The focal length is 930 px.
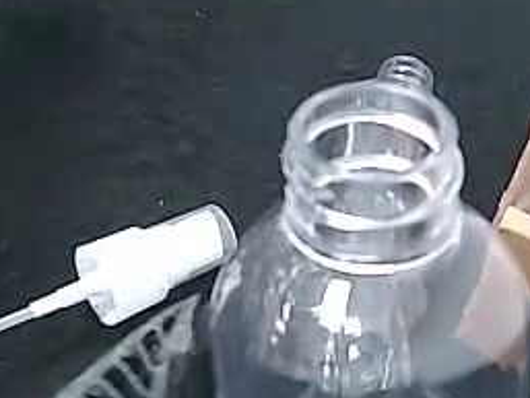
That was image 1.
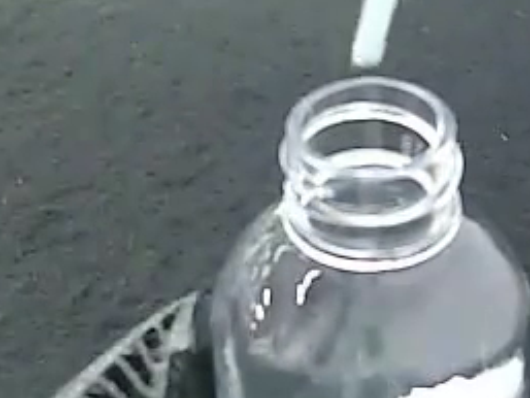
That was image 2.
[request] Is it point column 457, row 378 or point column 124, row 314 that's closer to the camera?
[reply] Point column 457, row 378.
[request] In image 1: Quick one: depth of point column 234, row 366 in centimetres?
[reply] Roughly 11.9 cm.
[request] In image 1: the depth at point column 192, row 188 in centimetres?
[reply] Roughly 31.2 cm.
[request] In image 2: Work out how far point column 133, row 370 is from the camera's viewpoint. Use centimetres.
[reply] Roughly 11.9 cm.
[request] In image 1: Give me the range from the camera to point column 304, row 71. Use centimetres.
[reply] Roughly 35.0 cm.
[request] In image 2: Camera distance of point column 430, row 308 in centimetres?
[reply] Roughly 11.2 cm.
